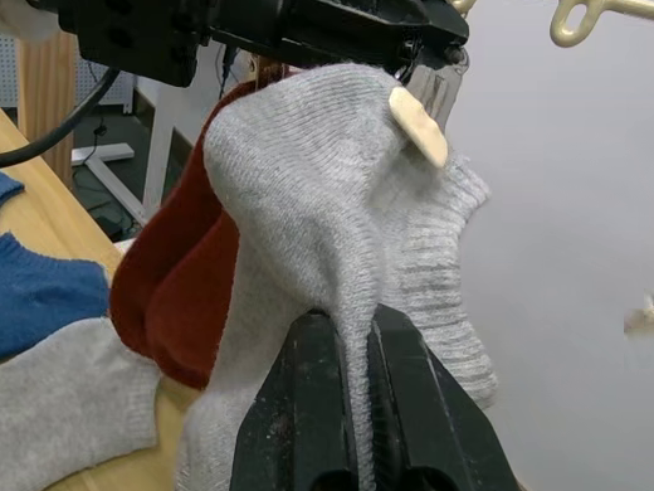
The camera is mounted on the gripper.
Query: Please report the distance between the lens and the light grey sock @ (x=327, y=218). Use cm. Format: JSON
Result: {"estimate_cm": 9.4}
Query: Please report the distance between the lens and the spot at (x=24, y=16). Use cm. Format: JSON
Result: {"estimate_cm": 12.2}
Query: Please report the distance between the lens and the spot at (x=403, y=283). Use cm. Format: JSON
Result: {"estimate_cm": 10.7}
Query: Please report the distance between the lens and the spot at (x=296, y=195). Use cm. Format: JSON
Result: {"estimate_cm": 9.7}
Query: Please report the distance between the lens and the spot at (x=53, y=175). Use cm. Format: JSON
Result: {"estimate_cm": 41.4}
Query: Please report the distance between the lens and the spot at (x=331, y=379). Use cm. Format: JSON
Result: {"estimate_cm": 7.1}
